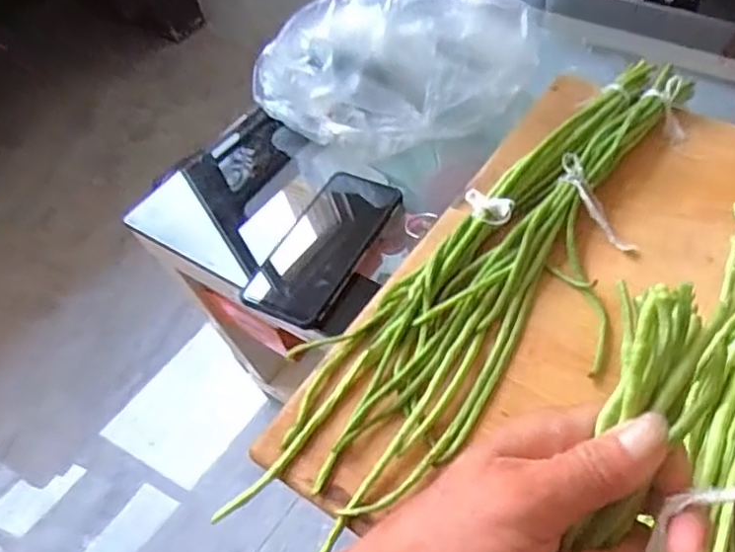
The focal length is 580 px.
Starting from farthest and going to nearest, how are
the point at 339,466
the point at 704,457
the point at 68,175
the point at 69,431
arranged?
the point at 68,175 → the point at 69,431 → the point at 339,466 → the point at 704,457

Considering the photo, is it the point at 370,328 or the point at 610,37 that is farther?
the point at 610,37

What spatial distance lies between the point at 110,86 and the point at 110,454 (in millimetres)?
976

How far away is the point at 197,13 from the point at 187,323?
3.200 ft

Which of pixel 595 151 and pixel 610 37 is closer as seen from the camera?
pixel 595 151

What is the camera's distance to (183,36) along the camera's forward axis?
165.1 centimetres

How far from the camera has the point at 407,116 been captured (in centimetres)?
61.5

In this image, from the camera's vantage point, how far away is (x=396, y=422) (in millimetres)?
431

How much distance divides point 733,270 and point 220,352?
2.730ft

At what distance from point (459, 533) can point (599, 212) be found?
0.351 metres

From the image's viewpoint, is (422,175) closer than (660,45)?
Yes

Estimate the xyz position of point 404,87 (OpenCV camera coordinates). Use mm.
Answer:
(41, -193, 605)

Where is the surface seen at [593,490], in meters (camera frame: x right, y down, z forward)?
(0.087, 0.082, 0.210)

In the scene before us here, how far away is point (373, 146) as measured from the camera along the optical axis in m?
0.612

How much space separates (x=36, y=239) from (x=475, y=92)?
110.8 centimetres

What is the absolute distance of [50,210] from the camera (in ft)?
4.611

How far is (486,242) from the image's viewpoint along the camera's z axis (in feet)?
1.607

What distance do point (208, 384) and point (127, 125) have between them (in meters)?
0.860

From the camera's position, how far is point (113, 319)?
3.694 ft

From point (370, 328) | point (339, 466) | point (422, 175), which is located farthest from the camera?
point (422, 175)

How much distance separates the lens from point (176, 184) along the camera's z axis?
26.64 inches

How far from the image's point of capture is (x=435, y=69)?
58.2 centimetres

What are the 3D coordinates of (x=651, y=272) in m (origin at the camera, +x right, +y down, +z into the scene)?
(0.239, -0.003, 0.456)
